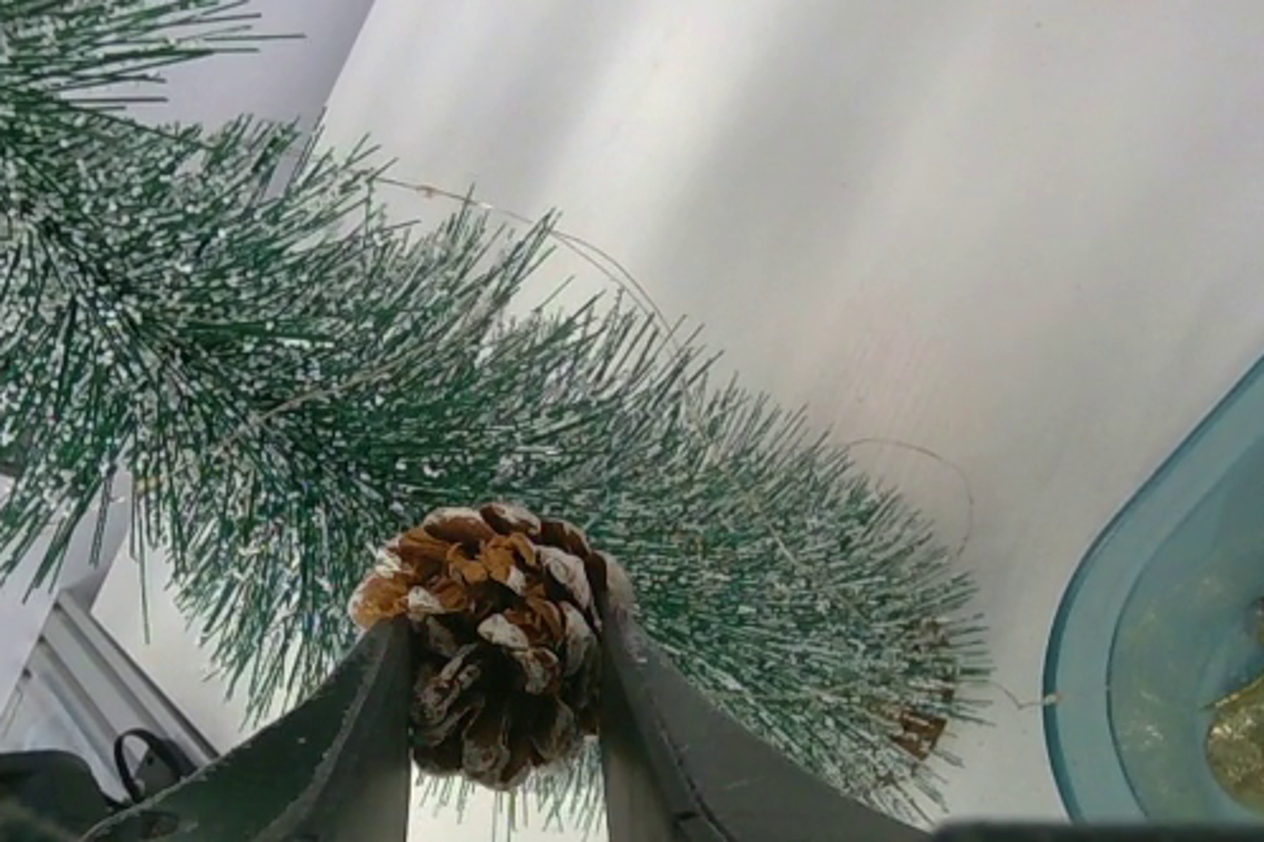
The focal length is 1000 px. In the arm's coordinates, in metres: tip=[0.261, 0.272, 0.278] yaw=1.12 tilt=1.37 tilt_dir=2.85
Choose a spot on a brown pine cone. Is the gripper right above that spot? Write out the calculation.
Brown pine cone: at (496, 584)
Spot straight below the gripper: (508, 641)
Gap right in the picture ~ 0.005 m
Gap up in the picture ~ 0.006 m
Picture right, in the arm's axes = (cos(yaw), sin(yaw)) = (cos(1.12), sin(1.12)) = (0.436, 0.900)
Picture up, in the arm's axes = (-sin(yaw), cos(yaw)) = (-0.900, 0.436)
Move = gap right * picture right + gap up * picture up = 0.005 * (0.436, 0.900) + 0.006 * (-0.900, 0.436) = (-0.003, 0.007) m
Goal = tip + move = (0.261, 0.272) + (-0.003, 0.007) = (0.258, 0.279) m
Length of the move = sqrt((-0.003)**2 + 0.007**2) = 0.008 m
Lined up (within 0.02 m)? 0.008 < 0.02, so yes
